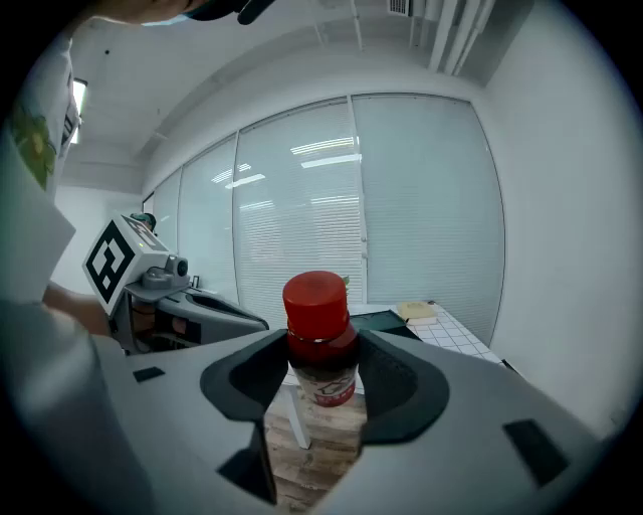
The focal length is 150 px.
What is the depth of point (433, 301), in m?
0.850
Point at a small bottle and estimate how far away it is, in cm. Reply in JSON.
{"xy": [323, 337], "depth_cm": 8.5}
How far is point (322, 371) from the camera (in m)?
0.089
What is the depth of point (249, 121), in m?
1.122
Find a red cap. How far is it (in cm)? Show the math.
Pixel: (313, 296)
Edge pixels: (285, 308), (346, 302)
Size in pixels = √((346 − 285)² + (308 − 302)²) = 61 px
Physical size ≈ 3.6 cm
Distance from the camera = focal length × physical size ÷ size in pixels = 150 × 3.6 ÷ 61 = 8.9 cm
